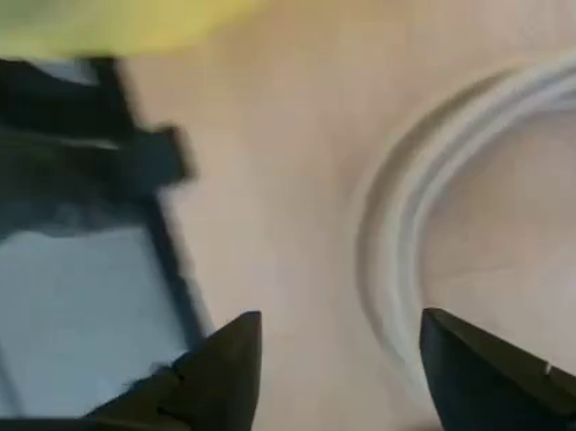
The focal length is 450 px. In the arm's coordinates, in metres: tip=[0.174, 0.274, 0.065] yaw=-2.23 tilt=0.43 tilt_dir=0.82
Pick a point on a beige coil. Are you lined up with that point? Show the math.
Beige coil: at (516, 207)
Where the gripper would land: (396, 249)
Error right in the image: about 0.037 m
Error up in the image: about 0.020 m
Image right, in the arm's axes = (cos(yaw), sin(yaw)) = (cos(-2.23), sin(-2.23)) = (-0.612, -0.790)
Image up, in the arm's axes = (-sin(yaw), cos(yaw)) = (0.790, -0.612)
Move = error right * image right + error up * image up = 0.037 * (-0.612, -0.790) + 0.020 * (0.790, -0.612) = (-0.007, -0.041) m
Target = tip + move = (0.174, 0.274) + (-0.007, -0.041) = (0.167, 0.233) m
Length of the move = sqrt((-0.007)^2 + (-0.041)^2) = 0.042 m
Lined up (within 0.02 m)? 0.042 >= 0.02, so no
